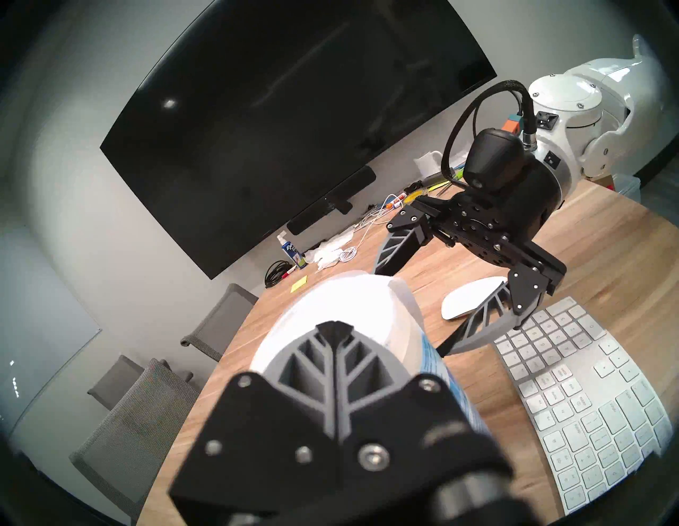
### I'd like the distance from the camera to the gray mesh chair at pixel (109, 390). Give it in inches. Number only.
63.0

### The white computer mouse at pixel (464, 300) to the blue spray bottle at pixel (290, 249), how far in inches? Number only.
35.7

